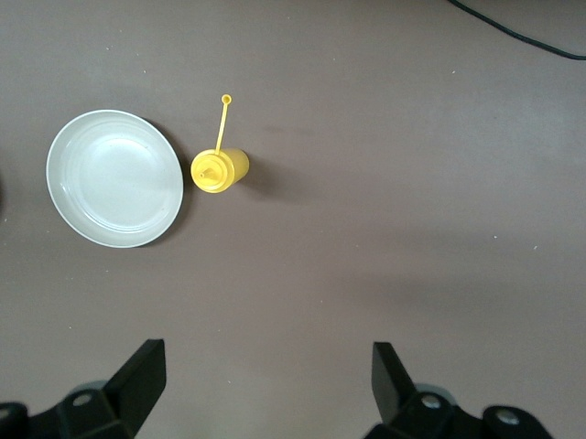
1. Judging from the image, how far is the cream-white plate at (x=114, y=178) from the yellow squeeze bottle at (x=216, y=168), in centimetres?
23.7 cm.
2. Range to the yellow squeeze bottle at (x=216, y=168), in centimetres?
37.2 cm.
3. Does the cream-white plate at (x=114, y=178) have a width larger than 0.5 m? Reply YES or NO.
NO.
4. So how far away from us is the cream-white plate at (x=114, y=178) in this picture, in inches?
20.5 in.
